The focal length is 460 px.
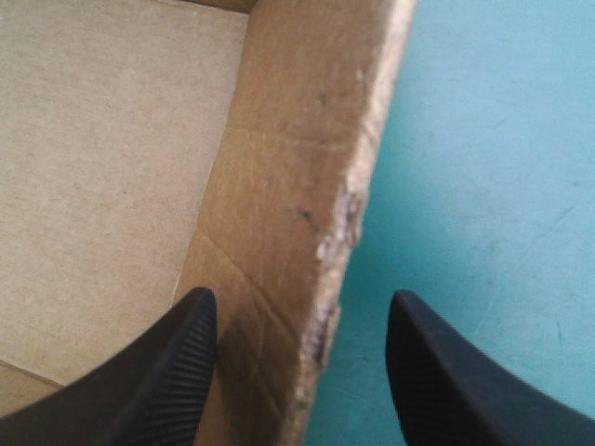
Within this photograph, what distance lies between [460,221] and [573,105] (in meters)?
0.06

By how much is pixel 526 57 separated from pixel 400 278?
9.4 centimetres

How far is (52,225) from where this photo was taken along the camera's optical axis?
20.5 cm

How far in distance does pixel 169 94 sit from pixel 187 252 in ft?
0.22

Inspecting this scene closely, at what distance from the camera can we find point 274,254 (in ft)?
0.36

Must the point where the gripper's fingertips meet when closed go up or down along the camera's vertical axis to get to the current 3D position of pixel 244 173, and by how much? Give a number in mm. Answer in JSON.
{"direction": "up", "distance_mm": 41}

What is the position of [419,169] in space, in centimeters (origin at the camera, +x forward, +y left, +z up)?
(17.7, -4.7, 1.2)

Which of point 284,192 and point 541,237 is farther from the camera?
point 541,237

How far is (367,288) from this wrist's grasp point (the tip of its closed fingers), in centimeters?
6.6

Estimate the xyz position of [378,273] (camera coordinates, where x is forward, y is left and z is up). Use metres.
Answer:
(0.182, -0.033, -0.029)

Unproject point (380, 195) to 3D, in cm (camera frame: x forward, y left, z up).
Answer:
(18.0, -3.3, 0.2)

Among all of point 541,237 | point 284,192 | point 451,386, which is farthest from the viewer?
point 541,237

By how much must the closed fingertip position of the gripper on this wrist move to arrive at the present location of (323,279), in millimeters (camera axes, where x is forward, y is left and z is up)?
(-34, -4, 17)

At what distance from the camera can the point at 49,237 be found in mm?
205

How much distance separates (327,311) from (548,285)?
119 mm

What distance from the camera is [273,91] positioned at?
138mm

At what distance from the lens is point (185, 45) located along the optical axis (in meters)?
0.19

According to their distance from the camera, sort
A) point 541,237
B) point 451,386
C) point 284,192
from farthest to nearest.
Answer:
point 541,237, point 284,192, point 451,386

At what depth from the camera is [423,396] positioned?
93mm

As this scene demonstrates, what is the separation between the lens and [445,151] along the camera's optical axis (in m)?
0.17

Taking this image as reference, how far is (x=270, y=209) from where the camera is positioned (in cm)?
11.9

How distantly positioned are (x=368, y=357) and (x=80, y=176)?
0.14 metres

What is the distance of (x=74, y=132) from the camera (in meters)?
0.20

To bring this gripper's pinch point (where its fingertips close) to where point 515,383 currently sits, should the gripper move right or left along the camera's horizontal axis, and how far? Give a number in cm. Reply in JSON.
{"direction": "right", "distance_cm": 3.6}

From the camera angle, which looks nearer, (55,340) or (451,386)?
(451,386)

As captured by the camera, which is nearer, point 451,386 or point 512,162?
point 451,386
